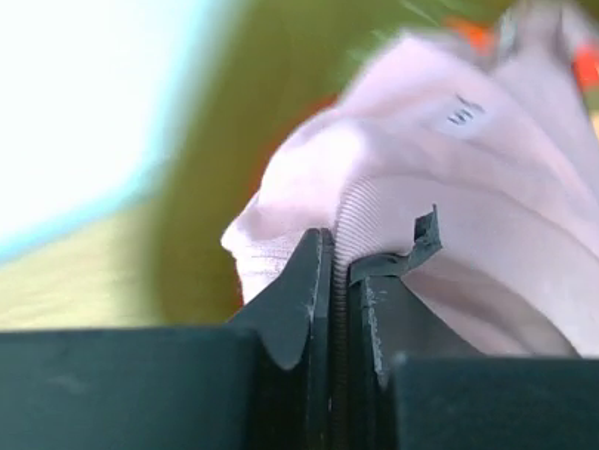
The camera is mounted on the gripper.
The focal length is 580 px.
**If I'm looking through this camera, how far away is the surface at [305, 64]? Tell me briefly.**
The surface at [305, 64] sits 0.378 meters from the camera.

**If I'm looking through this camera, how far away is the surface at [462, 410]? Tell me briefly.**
The surface at [462, 410] sits 0.035 meters from the camera.

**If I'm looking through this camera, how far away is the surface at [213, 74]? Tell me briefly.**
The surface at [213, 74] sits 0.321 meters from the camera.

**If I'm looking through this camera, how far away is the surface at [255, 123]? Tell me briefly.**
The surface at [255, 123] sits 0.365 meters from the camera.

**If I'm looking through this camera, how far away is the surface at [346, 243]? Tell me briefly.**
The surface at [346, 243] sits 0.127 meters from the camera.

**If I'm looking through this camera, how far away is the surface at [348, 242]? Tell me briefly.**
The surface at [348, 242] sits 0.127 meters from the camera.

